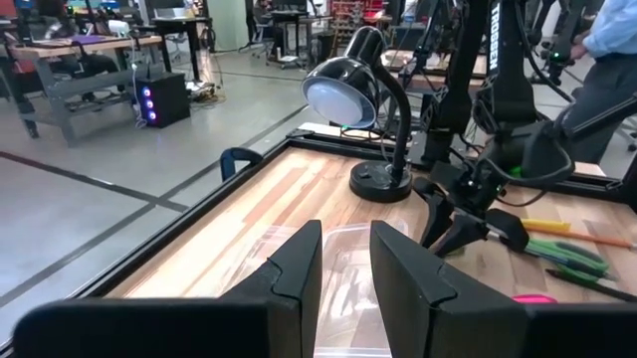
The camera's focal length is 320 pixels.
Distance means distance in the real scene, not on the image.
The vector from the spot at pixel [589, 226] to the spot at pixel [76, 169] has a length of 3253 mm.
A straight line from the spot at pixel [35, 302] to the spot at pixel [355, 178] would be 1732 mm long.
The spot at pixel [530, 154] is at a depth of 394 mm.
